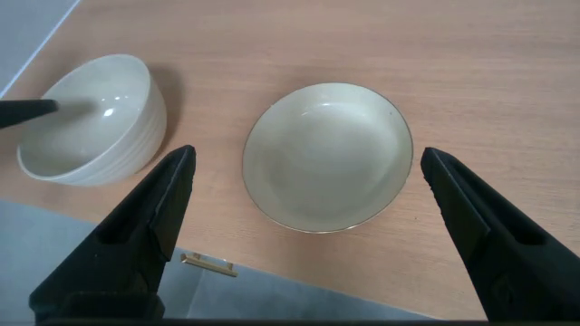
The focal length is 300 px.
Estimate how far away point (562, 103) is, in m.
0.257
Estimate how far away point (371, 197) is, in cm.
25.0
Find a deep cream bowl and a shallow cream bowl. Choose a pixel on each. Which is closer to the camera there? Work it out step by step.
Deep cream bowl: at (91, 122), depth ~ 34.3 cm
Shallow cream bowl: at (327, 158), depth ~ 28.2 cm
Compare the depths: 28.2 < 34.3
Answer: shallow cream bowl
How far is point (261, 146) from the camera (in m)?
0.303
